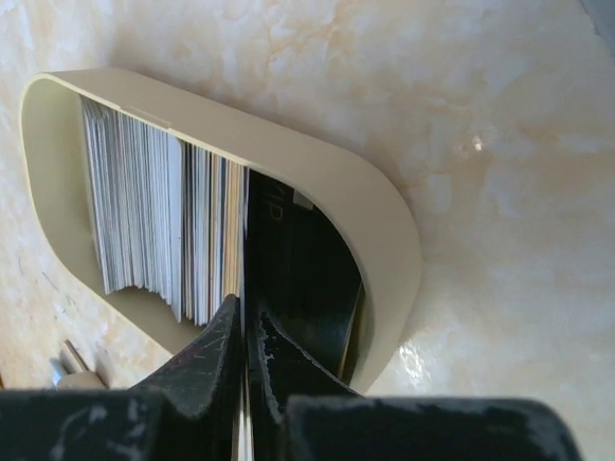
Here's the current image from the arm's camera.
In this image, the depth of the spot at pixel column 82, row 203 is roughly 237 millimeters.
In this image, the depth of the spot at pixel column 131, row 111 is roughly 150 millimeters.
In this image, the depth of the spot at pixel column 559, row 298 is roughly 138 millimeters.
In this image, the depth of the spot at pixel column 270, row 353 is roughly 93 millimeters.
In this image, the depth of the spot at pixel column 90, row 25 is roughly 217 millimeters.
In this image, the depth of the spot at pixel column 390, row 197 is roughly 141 millimeters.
